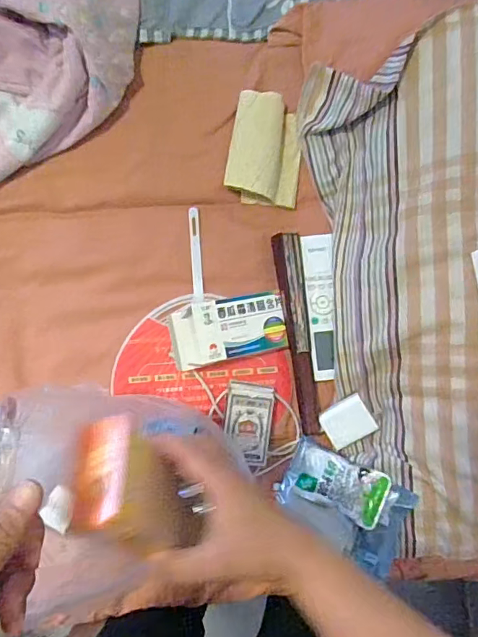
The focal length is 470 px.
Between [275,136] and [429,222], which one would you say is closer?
[429,222]

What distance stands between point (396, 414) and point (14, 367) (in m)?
0.49

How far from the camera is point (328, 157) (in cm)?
65.5

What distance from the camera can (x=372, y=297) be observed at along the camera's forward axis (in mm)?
593

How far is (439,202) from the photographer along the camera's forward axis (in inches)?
22.08

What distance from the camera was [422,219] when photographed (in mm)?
566

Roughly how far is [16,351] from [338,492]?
17.65 inches

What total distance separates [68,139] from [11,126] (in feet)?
0.22

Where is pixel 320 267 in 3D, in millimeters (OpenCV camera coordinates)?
(109, -69, 634)

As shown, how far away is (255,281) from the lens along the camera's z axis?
636mm

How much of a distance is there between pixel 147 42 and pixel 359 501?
65.9 centimetres

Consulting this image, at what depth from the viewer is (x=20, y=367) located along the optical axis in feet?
2.02

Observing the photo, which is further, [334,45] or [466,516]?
[334,45]

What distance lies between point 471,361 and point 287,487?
26.9cm

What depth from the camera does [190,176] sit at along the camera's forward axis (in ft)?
2.13

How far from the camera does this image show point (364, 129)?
0.63 m

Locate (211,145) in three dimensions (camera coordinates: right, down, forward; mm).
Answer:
(-38, -236, 644)

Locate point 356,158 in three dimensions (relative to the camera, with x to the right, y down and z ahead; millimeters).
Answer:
(159, -217, 640)

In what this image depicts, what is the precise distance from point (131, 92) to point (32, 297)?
305 mm

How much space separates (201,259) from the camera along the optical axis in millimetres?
632
